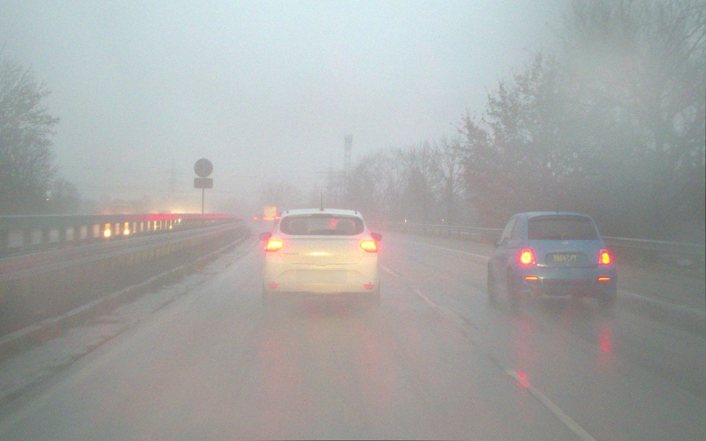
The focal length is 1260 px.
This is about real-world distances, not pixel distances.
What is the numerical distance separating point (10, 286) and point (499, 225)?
6.89 m

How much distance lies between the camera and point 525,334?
59.2 ft

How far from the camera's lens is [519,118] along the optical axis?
707 inches

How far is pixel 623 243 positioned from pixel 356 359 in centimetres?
420

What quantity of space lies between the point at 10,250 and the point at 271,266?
11.8ft

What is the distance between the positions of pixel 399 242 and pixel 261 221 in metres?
1.90

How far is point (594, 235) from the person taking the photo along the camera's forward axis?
17.9 m

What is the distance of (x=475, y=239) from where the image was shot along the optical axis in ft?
59.4

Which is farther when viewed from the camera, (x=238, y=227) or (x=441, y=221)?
(x=441, y=221)

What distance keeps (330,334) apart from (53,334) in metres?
4.26

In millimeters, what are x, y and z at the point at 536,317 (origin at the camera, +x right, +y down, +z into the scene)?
(2641, 1430, 17886)

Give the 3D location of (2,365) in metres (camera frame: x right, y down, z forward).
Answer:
(-3.26, 1.39, 11.78)

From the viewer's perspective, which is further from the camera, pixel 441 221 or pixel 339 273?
pixel 441 221

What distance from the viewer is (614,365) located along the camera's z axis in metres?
17.8

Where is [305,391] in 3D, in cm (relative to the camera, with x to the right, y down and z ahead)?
(-61, 236, 1703)

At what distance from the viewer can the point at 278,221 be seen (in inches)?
674

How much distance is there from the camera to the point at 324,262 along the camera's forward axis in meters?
17.1

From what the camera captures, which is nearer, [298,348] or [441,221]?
[298,348]

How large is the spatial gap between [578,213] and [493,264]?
143 centimetres

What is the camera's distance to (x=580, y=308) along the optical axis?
17.9 metres

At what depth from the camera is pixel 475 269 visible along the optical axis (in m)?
18.1
